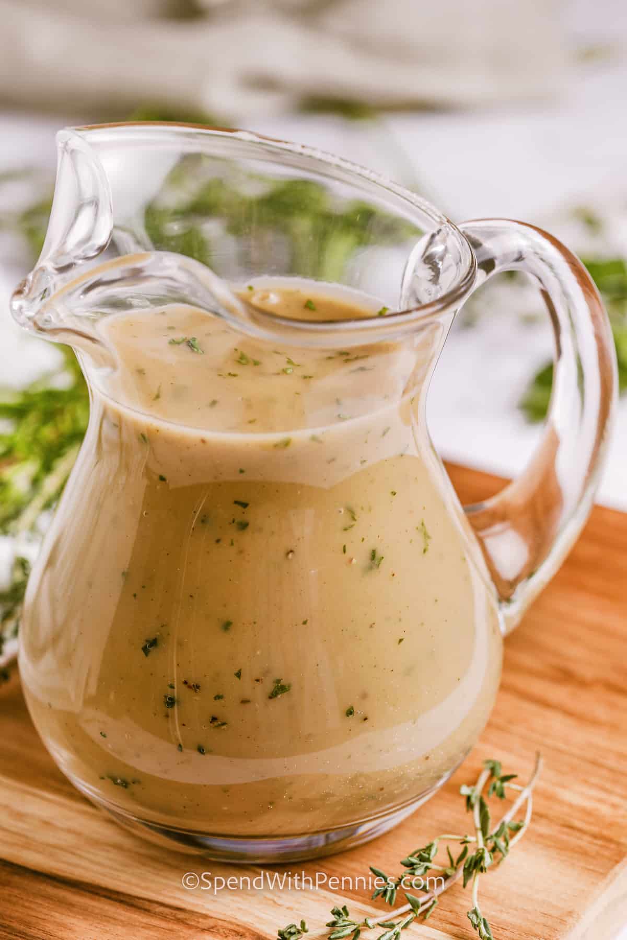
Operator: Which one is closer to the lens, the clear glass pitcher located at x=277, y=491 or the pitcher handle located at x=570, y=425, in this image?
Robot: clear glass pitcher
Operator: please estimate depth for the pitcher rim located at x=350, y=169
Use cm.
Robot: 33.4
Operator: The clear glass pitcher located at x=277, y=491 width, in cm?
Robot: 9.2
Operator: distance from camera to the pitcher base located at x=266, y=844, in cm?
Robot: 31.4
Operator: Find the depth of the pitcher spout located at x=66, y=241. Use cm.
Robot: 30.8
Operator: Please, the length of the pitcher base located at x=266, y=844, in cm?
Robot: 6.3
